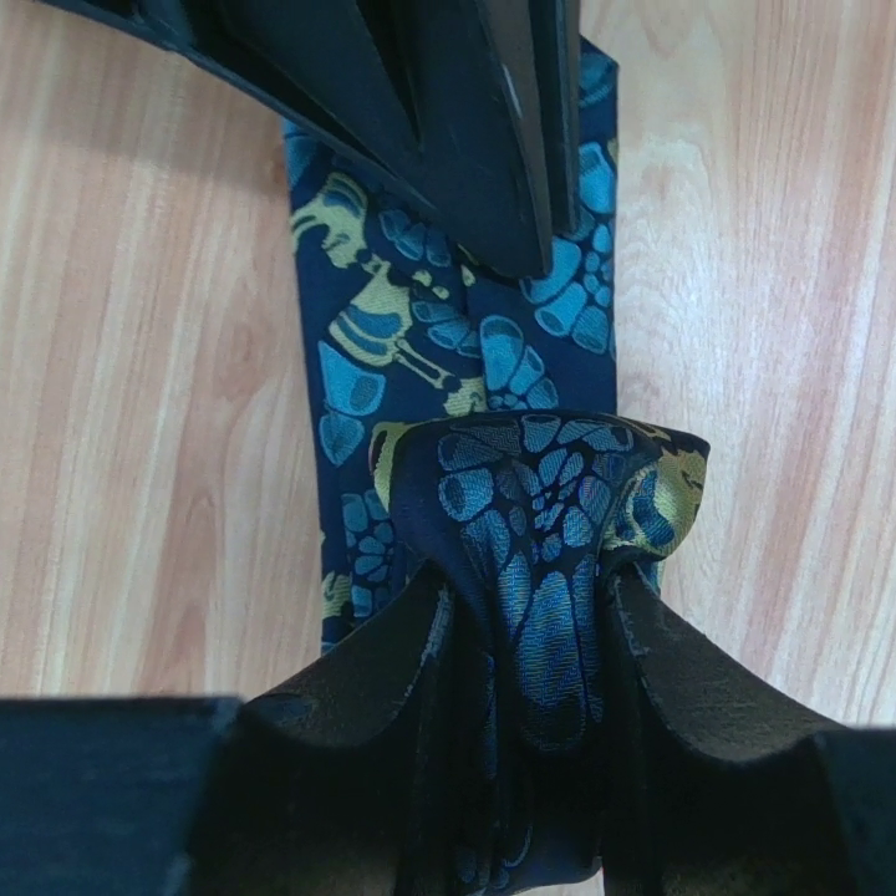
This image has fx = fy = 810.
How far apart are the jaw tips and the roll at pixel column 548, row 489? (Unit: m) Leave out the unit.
0.029
